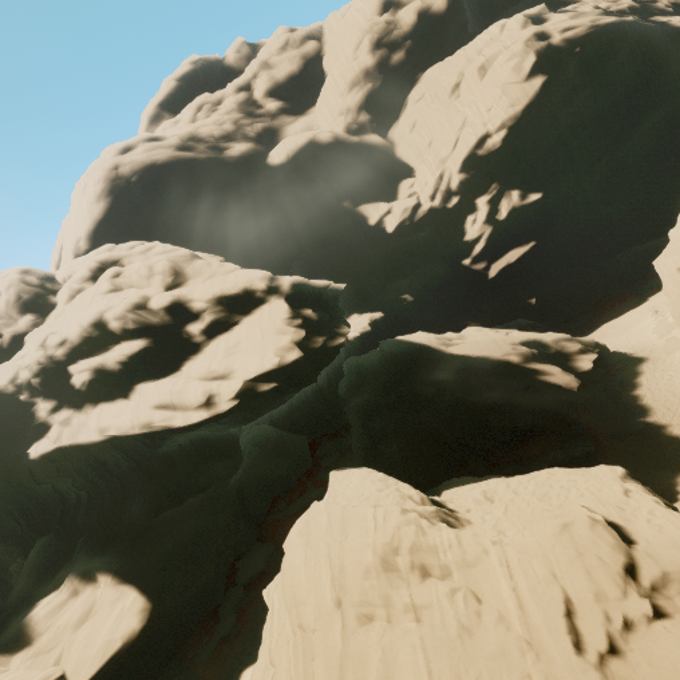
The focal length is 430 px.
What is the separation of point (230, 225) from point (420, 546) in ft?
231

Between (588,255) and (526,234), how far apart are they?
8.39 metres

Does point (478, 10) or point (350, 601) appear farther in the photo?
point (478, 10)

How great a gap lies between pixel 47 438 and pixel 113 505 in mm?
5921

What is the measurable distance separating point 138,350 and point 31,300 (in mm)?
16248

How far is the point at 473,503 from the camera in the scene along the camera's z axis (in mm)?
17557

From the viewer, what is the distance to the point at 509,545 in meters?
12.7

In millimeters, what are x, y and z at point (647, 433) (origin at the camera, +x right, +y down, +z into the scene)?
(18361, 5662, 25906)

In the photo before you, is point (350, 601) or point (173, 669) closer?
point (350, 601)

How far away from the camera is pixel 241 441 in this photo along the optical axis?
40819 millimetres

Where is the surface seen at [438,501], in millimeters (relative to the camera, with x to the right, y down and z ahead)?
(4145, 6881, 17875)

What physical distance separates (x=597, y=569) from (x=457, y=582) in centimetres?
373

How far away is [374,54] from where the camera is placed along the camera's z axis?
2963 inches

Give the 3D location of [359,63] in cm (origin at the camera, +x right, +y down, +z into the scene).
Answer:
(313, -4641, 7561)

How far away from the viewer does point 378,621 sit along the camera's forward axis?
11865 mm

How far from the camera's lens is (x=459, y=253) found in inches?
2507

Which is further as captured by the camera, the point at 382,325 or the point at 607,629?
the point at 382,325

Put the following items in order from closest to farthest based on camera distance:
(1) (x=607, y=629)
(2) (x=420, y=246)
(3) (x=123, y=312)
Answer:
(1) (x=607, y=629)
(3) (x=123, y=312)
(2) (x=420, y=246)

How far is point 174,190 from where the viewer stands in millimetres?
73980

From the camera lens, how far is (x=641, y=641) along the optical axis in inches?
387

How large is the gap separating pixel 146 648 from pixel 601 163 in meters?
71.5

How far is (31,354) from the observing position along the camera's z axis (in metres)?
28.6

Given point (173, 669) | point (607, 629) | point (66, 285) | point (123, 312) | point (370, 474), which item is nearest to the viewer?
point (607, 629)
